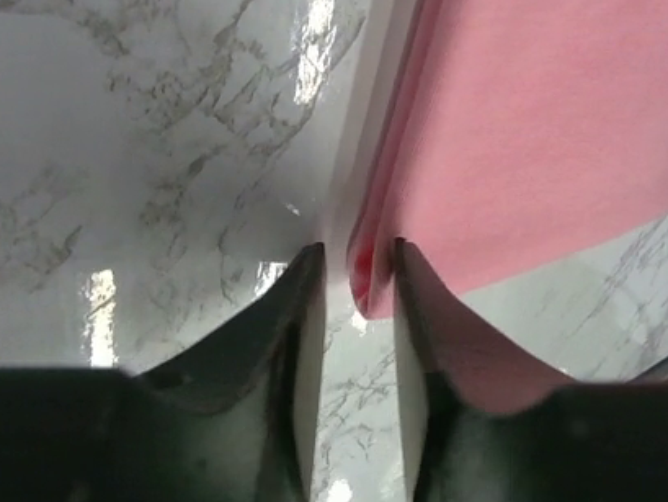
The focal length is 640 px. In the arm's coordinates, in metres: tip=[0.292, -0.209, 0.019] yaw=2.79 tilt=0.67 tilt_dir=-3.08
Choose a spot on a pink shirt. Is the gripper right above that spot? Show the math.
Pink shirt: at (616, 62)
Where the gripper would land: (334, 237)
Error right in the image ≈ 0.088 m
Error up in the image ≈ 0.025 m
Image right, in the arm's axes = (cos(yaw), sin(yaw)) = (cos(2.79), sin(2.79)) = (-0.939, 0.344)
Image up, in the arm's axes = (-sin(yaw), cos(yaw)) = (-0.344, -0.939)
Move = error right × image right + error up × image up = 0.088 × (-0.939, 0.344) + 0.025 × (-0.344, -0.939) = (-0.091, 0.007) m
Goal = tip + move = (0.292, -0.209) + (-0.091, 0.007) = (0.201, -0.202) m
Distance to move = √((-0.091)² + 0.007²) = 0.091 m
Lined up (within 0.02 m)? 0.091 ≥ 0.02, so no
